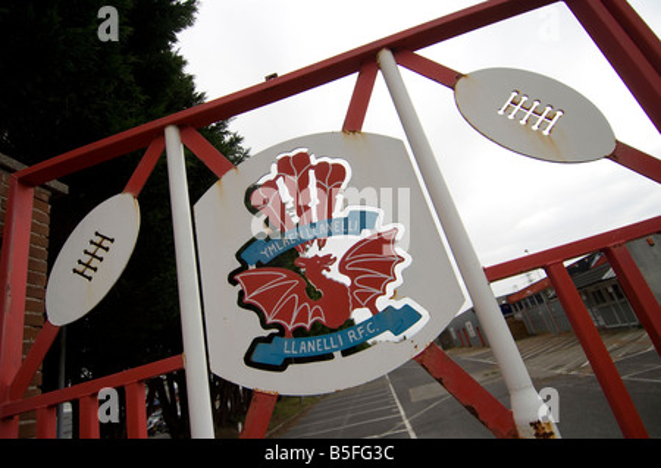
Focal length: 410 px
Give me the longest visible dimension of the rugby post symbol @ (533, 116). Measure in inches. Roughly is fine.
Approximately 24 in.
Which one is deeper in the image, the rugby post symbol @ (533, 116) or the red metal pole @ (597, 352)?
The rugby post symbol is the more distant one.
